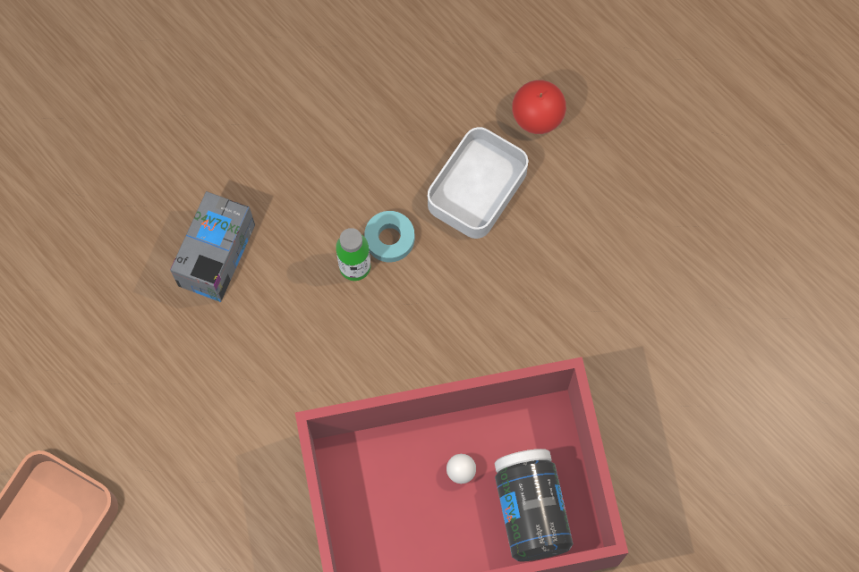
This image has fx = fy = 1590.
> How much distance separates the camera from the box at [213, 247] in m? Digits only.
2.17
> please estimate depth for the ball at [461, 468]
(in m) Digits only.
2.11
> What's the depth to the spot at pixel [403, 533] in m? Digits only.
2.13
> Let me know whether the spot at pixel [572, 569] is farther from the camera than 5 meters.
no
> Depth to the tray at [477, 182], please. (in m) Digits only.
2.28
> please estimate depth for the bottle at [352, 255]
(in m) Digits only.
2.15
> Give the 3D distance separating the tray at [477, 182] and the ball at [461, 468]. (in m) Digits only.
0.42
